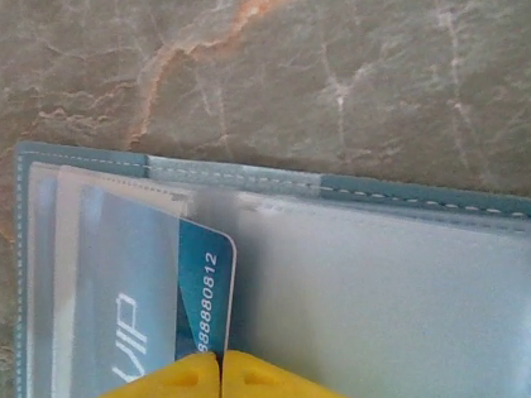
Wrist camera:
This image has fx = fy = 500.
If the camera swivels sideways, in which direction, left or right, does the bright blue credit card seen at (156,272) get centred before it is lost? left
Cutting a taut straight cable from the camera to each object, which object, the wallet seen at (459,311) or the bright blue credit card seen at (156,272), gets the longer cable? the bright blue credit card
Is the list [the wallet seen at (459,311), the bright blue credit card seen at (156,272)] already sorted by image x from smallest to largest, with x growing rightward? no
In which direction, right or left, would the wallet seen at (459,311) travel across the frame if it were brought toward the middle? left
